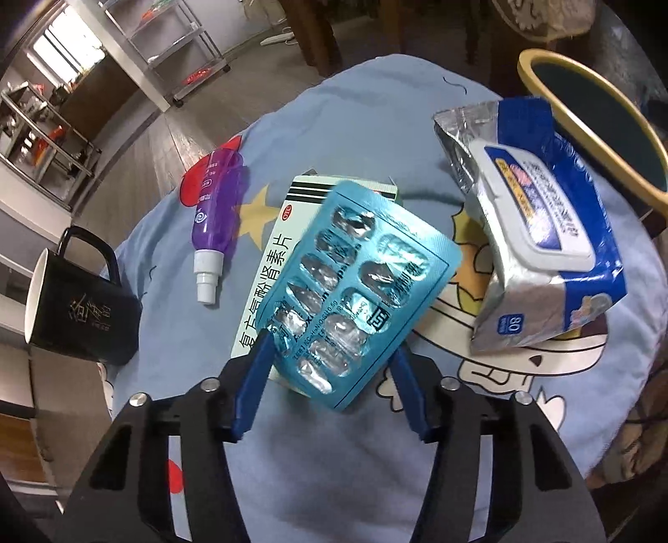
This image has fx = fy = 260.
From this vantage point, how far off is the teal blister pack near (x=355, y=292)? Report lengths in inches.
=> approximately 4.1 inches
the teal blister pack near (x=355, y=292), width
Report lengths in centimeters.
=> approximately 6.3 centimeters
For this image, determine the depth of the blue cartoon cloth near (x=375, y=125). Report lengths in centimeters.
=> approximately 18.9 centimeters
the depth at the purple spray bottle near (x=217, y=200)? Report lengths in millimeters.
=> approximately 176 millimeters
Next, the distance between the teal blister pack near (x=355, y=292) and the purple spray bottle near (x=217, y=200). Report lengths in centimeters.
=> approximately 13.6 centimeters
